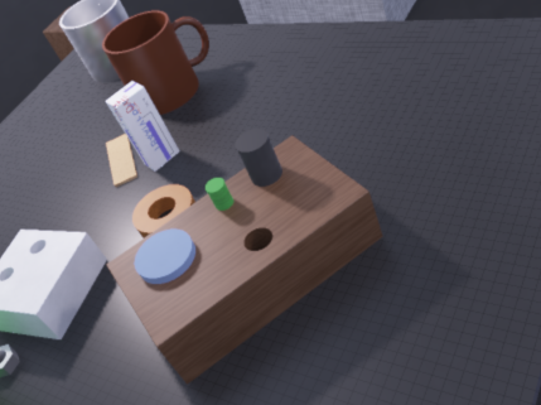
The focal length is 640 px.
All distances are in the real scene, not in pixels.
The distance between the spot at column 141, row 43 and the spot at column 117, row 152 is 16.1 cm.
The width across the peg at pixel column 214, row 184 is 1.8 cm.
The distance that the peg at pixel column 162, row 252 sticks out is 0.8 cm.
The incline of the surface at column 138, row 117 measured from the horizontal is 90°.
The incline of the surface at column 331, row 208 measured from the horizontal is 1°.
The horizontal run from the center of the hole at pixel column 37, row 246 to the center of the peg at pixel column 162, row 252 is 17.5 cm.
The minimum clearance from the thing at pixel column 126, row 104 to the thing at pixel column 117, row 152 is 1.2 cm.
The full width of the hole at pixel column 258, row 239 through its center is 2.6 cm.
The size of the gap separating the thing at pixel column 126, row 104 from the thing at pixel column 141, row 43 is 7.0 cm.
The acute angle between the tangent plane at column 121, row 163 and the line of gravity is 90°.
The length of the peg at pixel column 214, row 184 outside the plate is 2.4 cm.
